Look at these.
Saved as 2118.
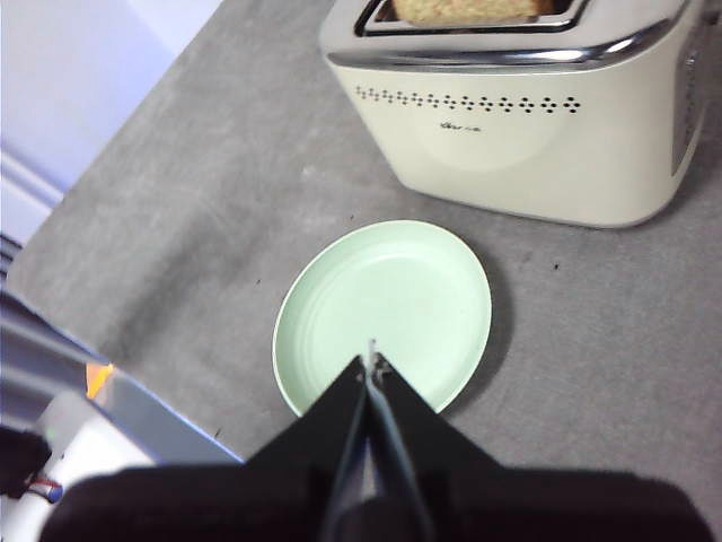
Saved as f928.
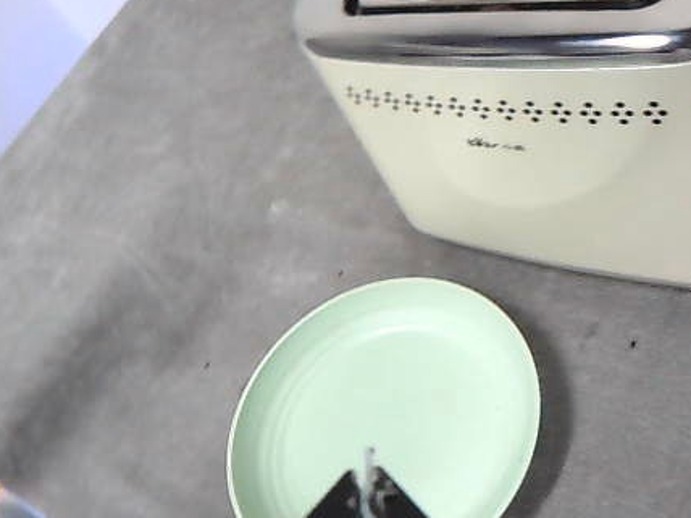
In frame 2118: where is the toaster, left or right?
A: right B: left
A: right
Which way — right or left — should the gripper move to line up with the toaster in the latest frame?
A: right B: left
A: right
